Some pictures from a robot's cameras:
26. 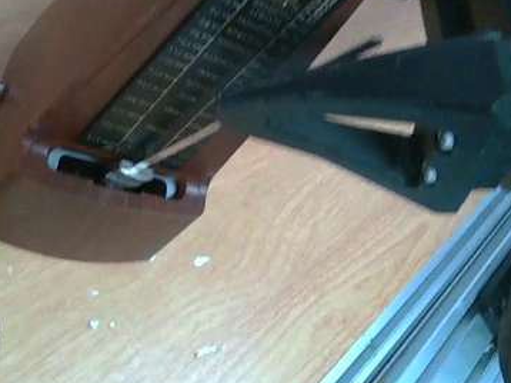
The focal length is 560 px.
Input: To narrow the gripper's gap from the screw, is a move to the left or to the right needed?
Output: right
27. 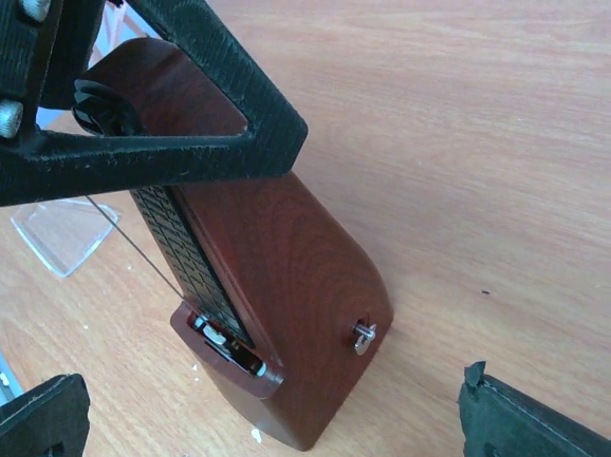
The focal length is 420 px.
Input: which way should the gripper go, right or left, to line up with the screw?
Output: left
